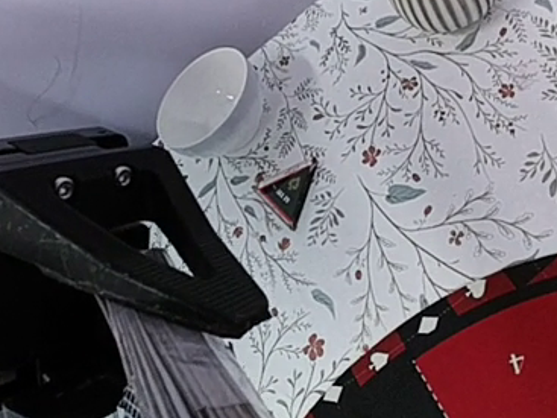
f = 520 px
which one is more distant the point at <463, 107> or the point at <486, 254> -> the point at <463, 107>
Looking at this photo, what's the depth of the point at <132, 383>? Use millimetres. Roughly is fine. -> 93 millimetres
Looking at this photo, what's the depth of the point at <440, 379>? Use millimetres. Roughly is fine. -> 315 millimetres
